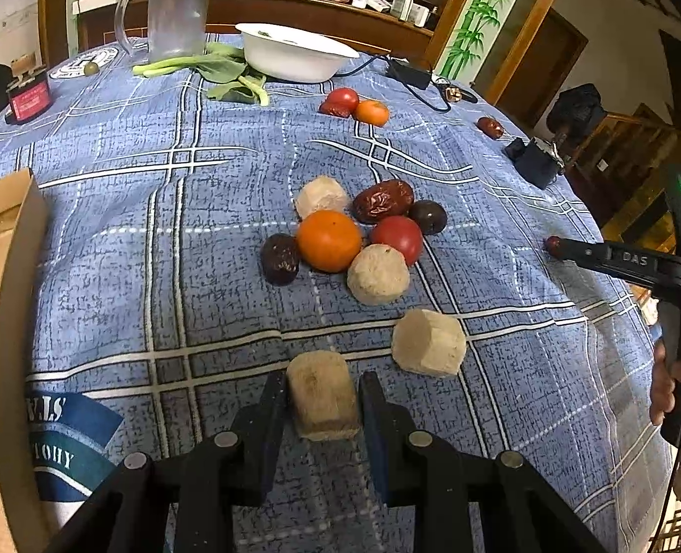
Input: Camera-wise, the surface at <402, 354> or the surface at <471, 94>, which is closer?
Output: The surface at <402, 354>
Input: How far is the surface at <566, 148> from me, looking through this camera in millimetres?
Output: 2297 millimeters
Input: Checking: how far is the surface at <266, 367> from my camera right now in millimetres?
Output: 125 millimeters
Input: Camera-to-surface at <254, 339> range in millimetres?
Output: 131 millimeters
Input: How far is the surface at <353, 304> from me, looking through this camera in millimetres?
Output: 158 millimeters
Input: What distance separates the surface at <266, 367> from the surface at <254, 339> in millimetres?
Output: 14 millimeters
